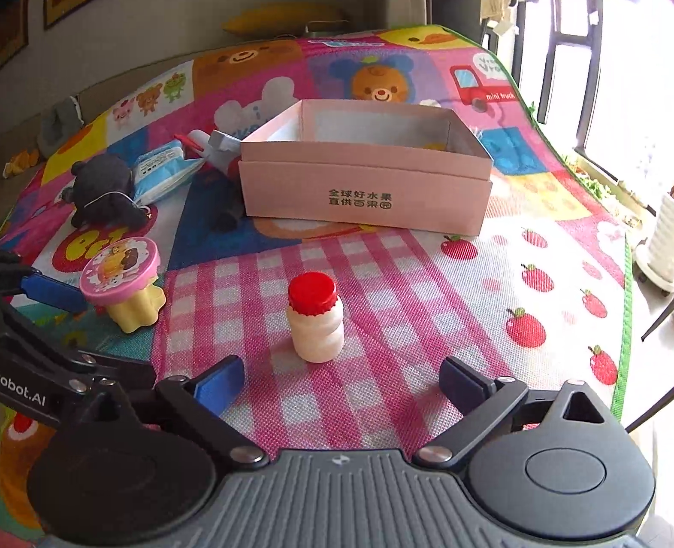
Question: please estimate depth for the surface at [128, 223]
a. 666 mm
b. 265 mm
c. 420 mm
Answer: b.

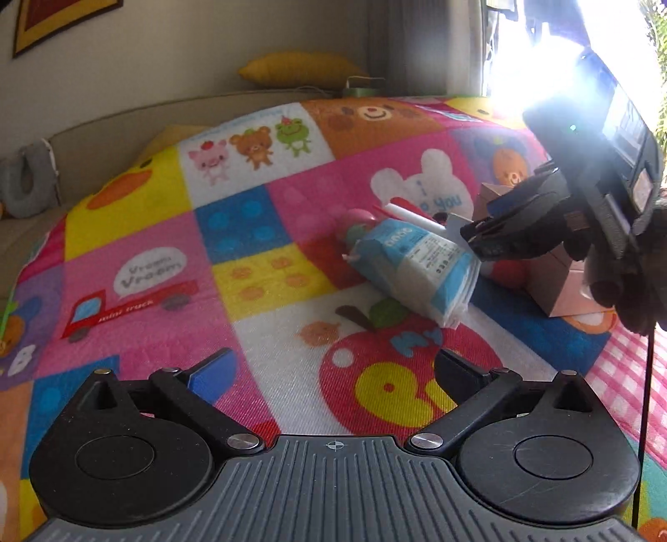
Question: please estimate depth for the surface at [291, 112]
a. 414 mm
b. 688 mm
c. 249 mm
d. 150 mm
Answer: a.

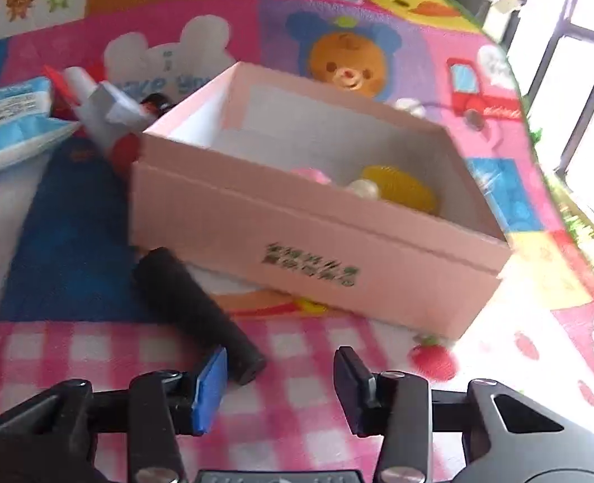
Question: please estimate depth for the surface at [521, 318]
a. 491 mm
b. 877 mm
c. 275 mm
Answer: c.

